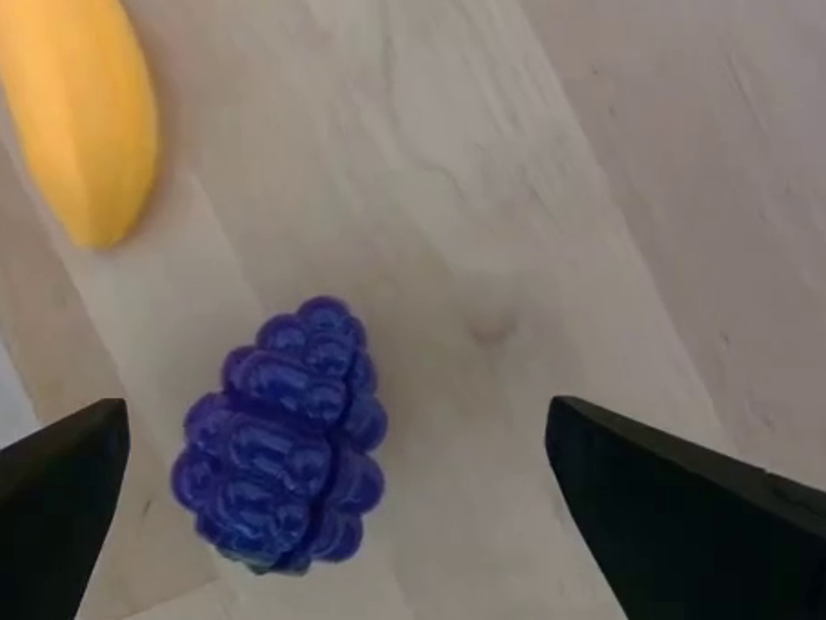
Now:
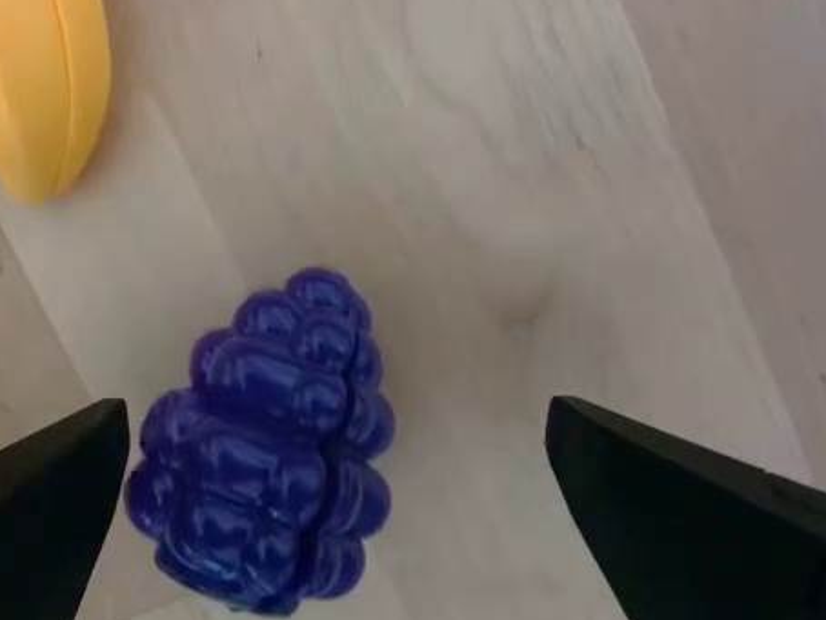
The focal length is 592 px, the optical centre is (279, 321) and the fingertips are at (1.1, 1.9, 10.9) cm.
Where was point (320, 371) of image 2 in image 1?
[325, 377]
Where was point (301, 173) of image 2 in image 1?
[309, 223]
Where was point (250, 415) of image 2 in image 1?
[270, 410]
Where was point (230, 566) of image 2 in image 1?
[256, 528]
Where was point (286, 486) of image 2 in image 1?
[299, 465]
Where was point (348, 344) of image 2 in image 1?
[347, 355]
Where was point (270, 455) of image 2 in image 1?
[286, 441]
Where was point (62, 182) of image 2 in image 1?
[118, 235]
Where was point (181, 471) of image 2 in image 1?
[215, 456]
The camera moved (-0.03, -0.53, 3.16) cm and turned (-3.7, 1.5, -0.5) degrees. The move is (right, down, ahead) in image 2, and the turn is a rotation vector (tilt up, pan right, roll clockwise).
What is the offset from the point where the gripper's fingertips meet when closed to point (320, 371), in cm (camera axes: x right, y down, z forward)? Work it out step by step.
Match in image 1: (325, 377)
Lens distortion: small
Without the rotation = (325, 377) rotated by (3.7, -1.5, 0.5) degrees = (309, 339)
Parallax in y = 339 - 371 = -32 px
Pixels from centre = 339 - 321 = 18 px
Depth = (focal length · move down - pixels from centre · move ahead) / parallax = (592 · (-0.53) - 18 · 3.16) / (-32) = (-313.76 - 56.88) / (-32) = -370.64 / (-32) = 11.6 cm
Right of the camera = (x - centre x) · depth / focal length = (320 - 279) · 11.6 / 592 = 0.8 cm
Down from the camera = (y - centre y) · depth / focal length = (371 - 321) · 11.6 / 592 = 1.0 cm
Offset = (right, down, depth) - fingertips = (0.8, 1.0, 11.6) - (1.1, 1.9, 10.9) = (-0.3, -0.9, 0.7) cm
If I closed now, would that point be between the fingertips? maybe
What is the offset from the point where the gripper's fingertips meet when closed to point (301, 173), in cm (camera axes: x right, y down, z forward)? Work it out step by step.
Match in image 1: (309, 223)
Lens distortion: small, but the point shifts too little to triangulate reliably
Depth by eye ≈ 13.9 cm
Right of the camera = (x - centre x) · depth / focal length = (301 - 279) · 13.9 / 592 = 0.5 cm
Down from the camera = (y - centre y) · depth / focal length = (173 - 321) · 13.9 / 592 = -3.5 cm
Offset = (right, down, depth) - fingertips = (0.5, -3.5, 13.9) - (1.1, 1.9, 10.9) = (-0.6, -5.4, 3.0) cm
If I closed now, would that point be between the fingertips? no
